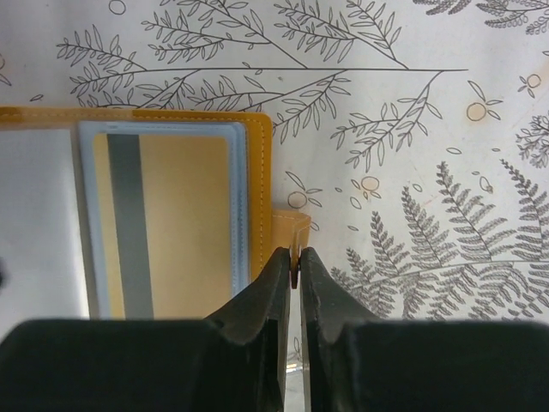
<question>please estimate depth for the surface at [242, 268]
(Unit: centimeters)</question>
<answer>The depth is 16.9 centimeters.</answer>
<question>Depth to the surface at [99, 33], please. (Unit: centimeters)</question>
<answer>Around 15.5 centimeters.</answer>
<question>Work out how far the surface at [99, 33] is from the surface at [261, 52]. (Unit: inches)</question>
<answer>Just about 2.6 inches.</answer>
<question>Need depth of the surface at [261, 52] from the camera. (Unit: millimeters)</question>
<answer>About 155 millimeters from the camera.</answer>
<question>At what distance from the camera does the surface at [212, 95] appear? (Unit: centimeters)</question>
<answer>Roughly 15.9 centimeters from the viewpoint.</answer>
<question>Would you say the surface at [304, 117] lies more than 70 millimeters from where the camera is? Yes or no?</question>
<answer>Yes.</answer>
